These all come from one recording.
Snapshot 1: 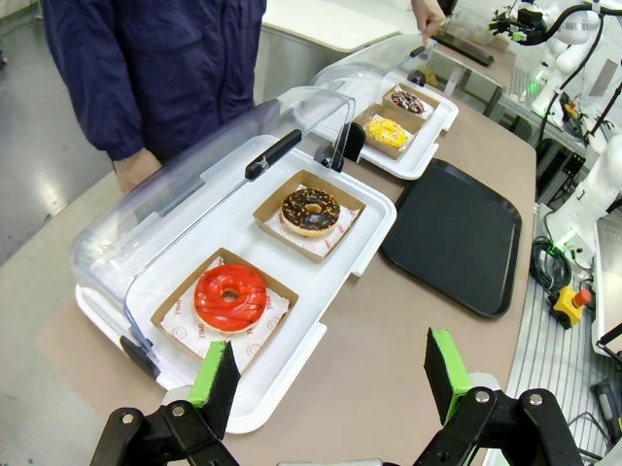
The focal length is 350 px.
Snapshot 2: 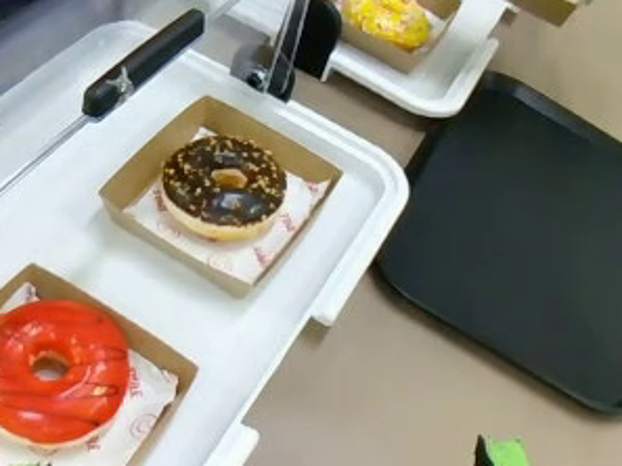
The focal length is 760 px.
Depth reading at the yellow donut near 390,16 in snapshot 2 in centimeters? 75.6
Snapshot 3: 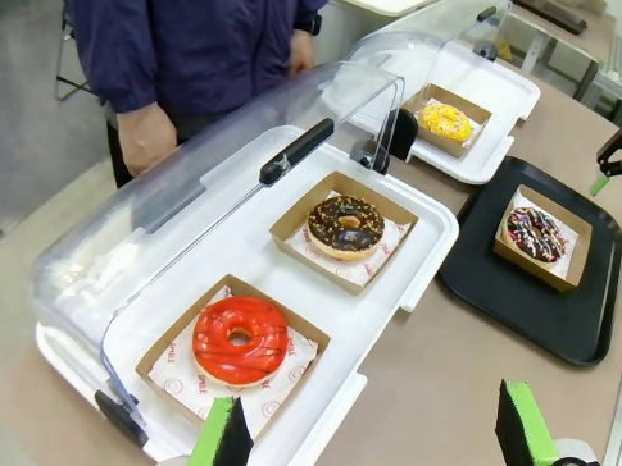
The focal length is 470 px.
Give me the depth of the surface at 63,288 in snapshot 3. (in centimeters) 31.2
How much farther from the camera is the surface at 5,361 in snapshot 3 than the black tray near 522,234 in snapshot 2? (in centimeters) 51.1
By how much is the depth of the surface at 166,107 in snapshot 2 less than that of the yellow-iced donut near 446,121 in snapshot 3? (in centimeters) 12.7
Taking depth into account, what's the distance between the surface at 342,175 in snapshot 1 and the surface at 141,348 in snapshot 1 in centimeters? 44.3
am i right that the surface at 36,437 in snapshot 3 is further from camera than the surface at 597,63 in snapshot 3 No.
